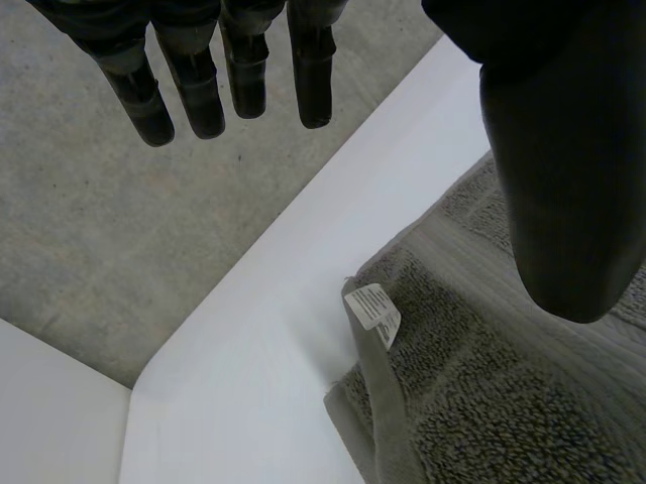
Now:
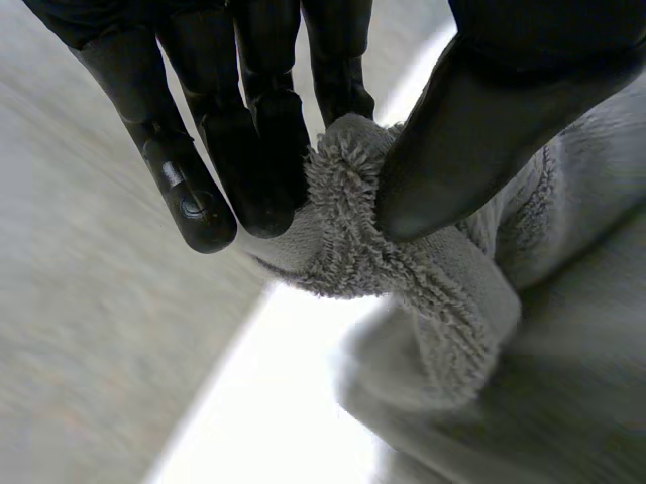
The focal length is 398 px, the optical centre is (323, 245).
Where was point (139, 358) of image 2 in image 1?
[236, 147]
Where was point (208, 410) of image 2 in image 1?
[299, 212]
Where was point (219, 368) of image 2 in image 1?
[310, 179]
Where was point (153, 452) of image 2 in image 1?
[237, 243]
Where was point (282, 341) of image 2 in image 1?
[396, 147]
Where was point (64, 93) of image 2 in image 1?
out of view
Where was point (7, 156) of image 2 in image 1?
out of view
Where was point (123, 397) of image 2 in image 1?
[216, 183]
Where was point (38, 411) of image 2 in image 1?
[139, 174]
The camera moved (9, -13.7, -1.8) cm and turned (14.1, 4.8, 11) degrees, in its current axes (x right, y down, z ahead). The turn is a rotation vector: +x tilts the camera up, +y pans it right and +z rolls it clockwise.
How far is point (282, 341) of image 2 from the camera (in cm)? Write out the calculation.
Same point in image 1: (396, 147)
Lens distortion: small
With the camera's turn undone = (396, 147) rotated by (-14.1, -4.8, -11) degrees = (350, 238)
Disparity in y = 238 - 341 = -103 px
Pixels from centre = 238 - 245 = -7 px
Depth = (focal length × move down - pixels from centre × move ahead) / disparity = (398 × (-13.7) - (-7) × (-1.8)) / (-103) = (-5452.6 - 12.6) / (-103) = -5465.2 / (-103) = 53.1 cm
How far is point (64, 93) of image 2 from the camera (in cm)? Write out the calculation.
Same point in image 1: out of view, so can't triangulate
Depth by eye ≈ 56.2 cm
